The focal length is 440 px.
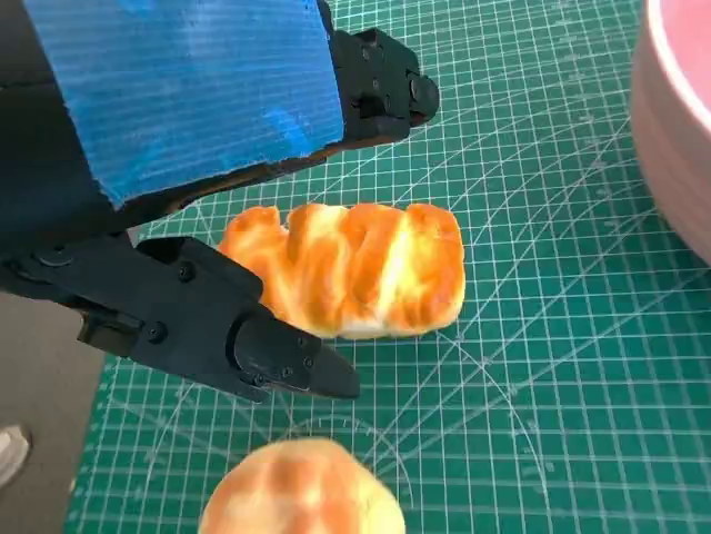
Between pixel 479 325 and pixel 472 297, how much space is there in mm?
14

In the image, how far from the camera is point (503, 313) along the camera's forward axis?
202 millimetres

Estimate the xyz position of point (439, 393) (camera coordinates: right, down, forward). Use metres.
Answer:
(0.038, 0.055, 0.193)

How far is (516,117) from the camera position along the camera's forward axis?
0.246 m

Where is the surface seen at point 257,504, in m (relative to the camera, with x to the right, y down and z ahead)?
(-0.031, 0.075, 0.139)

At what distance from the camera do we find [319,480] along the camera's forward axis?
14.1 cm

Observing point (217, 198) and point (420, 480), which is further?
point (217, 198)

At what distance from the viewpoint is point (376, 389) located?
0.653ft

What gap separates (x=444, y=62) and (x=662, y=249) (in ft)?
0.541

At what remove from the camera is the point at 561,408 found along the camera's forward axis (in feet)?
0.596

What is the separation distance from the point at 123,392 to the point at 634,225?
0.267 metres

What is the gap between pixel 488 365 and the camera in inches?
7.65

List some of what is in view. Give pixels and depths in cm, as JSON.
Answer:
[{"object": "roll", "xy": [356, 268], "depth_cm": 16.4}]

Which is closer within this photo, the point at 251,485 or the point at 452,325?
the point at 251,485

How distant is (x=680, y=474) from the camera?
0.164 metres

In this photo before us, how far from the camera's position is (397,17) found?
0.298m

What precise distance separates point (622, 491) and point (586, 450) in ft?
0.059
